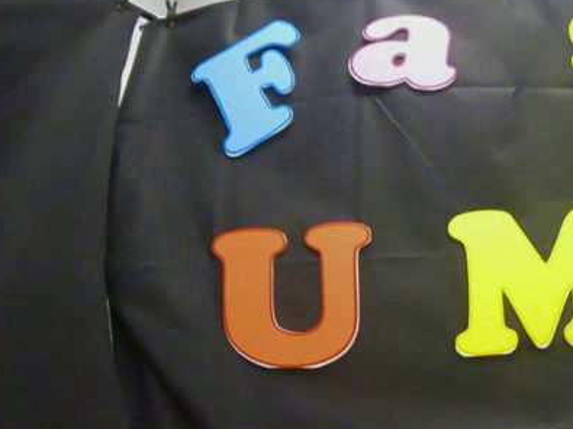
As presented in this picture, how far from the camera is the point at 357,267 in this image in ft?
2.667

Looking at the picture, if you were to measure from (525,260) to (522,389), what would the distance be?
25.7cm

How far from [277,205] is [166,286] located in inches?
11.11

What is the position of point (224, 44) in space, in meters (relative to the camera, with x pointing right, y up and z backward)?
(-0.177, 0.461, -1.051)

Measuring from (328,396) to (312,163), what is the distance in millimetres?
497

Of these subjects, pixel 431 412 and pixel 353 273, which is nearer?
pixel 431 412

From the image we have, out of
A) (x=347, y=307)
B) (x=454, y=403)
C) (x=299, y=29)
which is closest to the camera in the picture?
(x=454, y=403)

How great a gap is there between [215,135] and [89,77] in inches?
13.51

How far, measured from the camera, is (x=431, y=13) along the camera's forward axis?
0.948 meters

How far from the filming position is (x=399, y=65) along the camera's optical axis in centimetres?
92.5

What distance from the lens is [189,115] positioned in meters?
1.018

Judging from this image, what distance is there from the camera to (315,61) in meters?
0.977

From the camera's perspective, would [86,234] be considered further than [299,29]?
No

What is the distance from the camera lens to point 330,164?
90.1 cm

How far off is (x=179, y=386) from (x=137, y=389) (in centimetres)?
11.4

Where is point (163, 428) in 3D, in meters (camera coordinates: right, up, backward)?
(-0.290, -0.476, -0.855)

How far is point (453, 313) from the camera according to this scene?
727mm

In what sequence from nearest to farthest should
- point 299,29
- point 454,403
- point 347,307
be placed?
point 454,403 → point 347,307 → point 299,29

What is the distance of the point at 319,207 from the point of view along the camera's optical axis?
87.9 cm

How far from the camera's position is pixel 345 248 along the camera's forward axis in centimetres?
83.1

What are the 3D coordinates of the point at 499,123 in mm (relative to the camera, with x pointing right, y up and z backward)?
(400, 213, -822)

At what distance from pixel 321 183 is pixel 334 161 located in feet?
0.181

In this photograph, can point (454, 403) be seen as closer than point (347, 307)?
Yes
